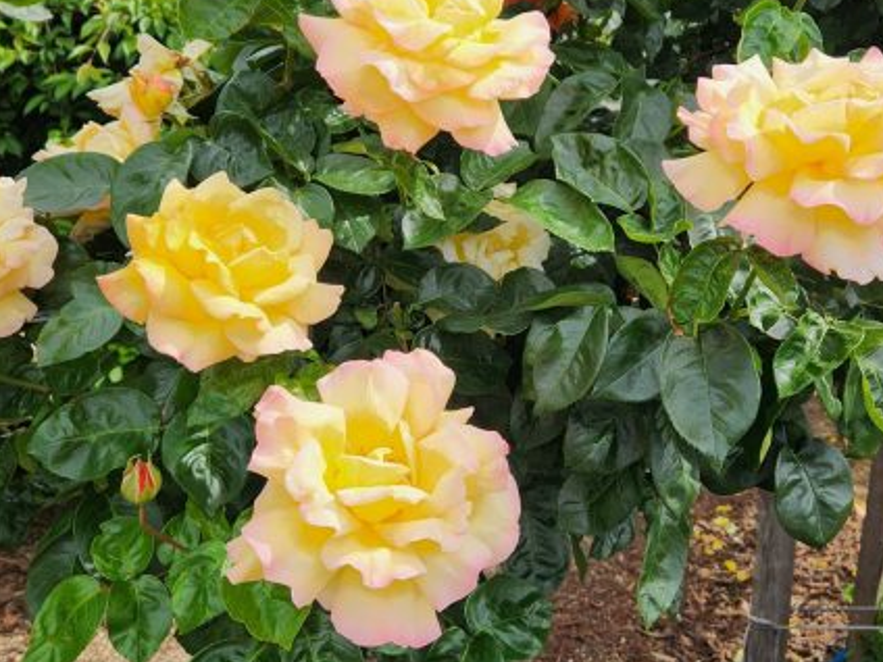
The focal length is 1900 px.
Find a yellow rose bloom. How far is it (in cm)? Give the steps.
Position in the image: (377, 498)
Edges: (367, 646), (386, 352)
Size in the image = √((386 - 367)² + (646 - 352)²) = 295 px
True size ≈ 12.9 cm
Distance = focal length × true size / size in the image = 1900 × 12.9 / 295 = 83.1 cm
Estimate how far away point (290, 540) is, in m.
0.82
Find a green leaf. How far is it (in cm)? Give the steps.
Position in the image: (711, 388)
Edges: (707, 327), (717, 463)
Size in the image = √((717 - 707)² + (463 - 327)²) = 136 px
True size ≈ 6.3 cm
Distance = focal length × true size / size in the image = 1900 × 6.3 / 136 = 88.0 cm
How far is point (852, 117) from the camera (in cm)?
84.3
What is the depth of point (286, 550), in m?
0.82
